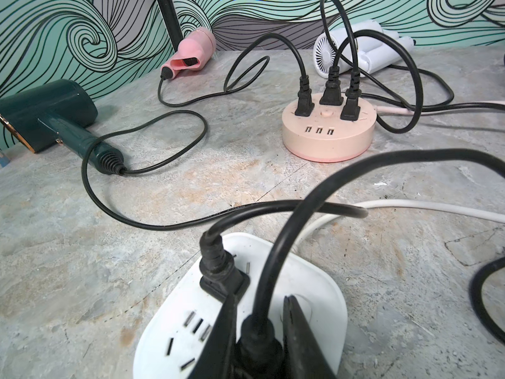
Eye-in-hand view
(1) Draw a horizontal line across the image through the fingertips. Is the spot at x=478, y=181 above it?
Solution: Yes.
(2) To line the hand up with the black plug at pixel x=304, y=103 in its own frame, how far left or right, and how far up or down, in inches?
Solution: Right 2.1 in, up 2.3 in.
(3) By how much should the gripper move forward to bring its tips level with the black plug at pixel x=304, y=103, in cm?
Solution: 20.1 cm.
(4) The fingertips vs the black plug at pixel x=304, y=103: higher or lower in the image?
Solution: Lower.
